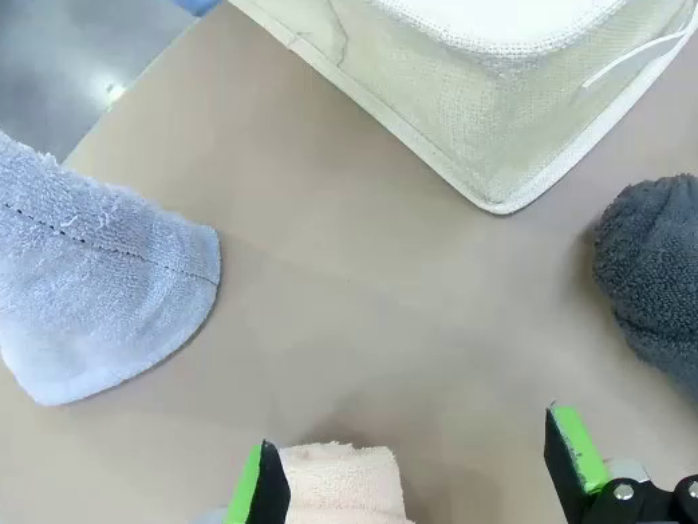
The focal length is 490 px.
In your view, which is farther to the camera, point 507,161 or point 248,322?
point 248,322

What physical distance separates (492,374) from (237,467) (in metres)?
0.152

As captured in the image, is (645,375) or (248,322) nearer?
(645,375)

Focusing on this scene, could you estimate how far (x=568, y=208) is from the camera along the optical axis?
0.780 ft

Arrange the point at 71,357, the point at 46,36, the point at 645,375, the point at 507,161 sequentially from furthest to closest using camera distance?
the point at 46,36
the point at 71,357
the point at 645,375
the point at 507,161

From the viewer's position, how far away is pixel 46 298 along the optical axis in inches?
6.94

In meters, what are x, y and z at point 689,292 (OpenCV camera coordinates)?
(0.133, 0.010, 0.157)

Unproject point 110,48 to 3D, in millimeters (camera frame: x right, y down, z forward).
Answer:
(-911, -828, 1585)

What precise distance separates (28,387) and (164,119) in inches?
8.20

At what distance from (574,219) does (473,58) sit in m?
0.147

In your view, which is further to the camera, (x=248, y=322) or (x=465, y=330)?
(x=248, y=322)

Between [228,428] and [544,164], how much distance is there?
22.1 centimetres

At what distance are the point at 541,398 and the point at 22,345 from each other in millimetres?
279

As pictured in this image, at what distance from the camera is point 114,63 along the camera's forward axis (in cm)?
155.6

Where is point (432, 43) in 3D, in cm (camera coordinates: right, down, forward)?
(2.4, -6.3, 12.9)

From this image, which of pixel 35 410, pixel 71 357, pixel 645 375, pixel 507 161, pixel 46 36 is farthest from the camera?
pixel 46 36

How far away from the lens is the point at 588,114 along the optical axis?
0.196 metres

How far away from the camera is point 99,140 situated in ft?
1.067

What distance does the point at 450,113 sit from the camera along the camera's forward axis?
16.9cm

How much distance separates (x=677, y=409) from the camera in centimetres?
20.5

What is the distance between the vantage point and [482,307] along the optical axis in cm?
24.1

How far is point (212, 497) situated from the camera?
25.9cm

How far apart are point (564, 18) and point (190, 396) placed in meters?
0.266
